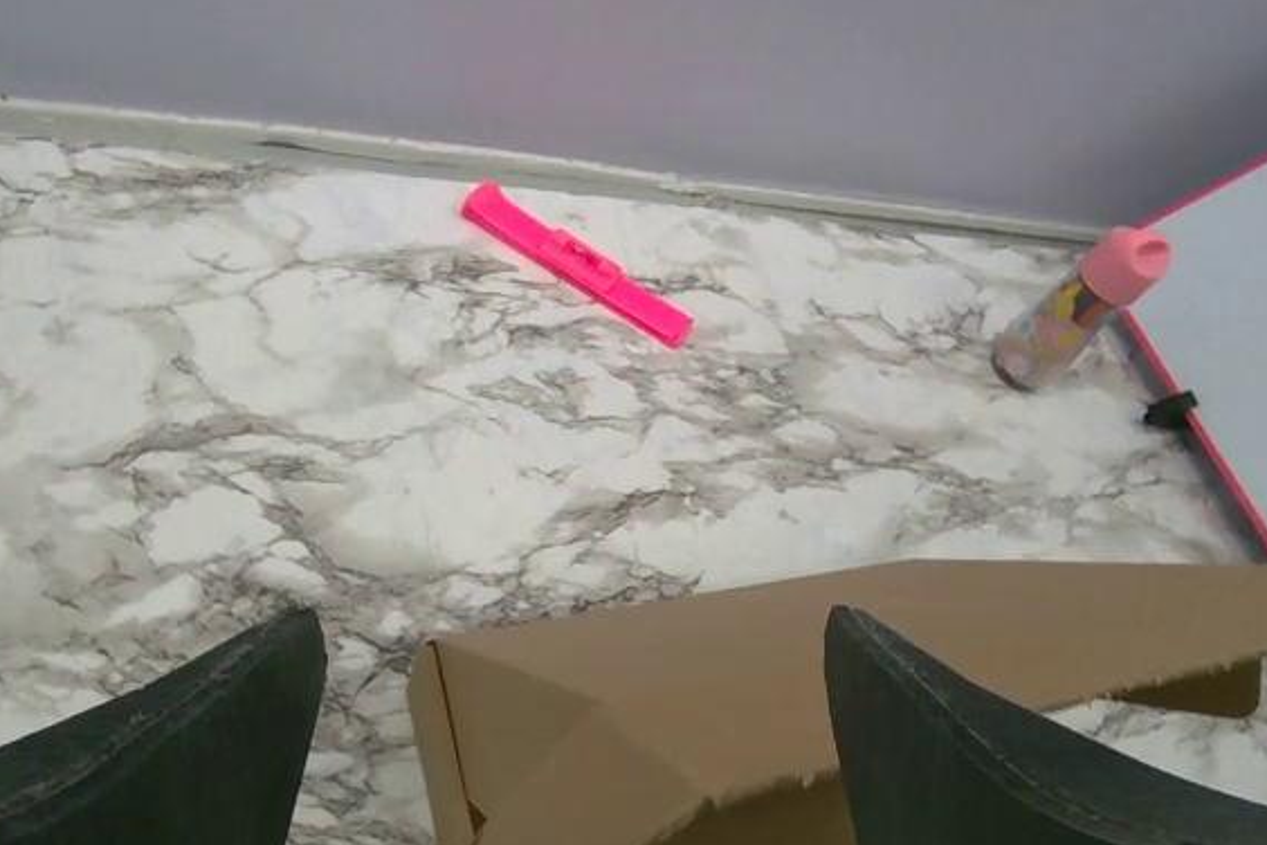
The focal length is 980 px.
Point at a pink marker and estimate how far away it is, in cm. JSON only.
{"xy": [585, 268], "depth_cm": 60.3}
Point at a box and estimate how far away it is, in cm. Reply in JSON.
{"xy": [625, 731], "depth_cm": 23.4}
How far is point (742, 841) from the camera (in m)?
0.46
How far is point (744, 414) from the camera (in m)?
0.60
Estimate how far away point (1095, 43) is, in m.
0.66
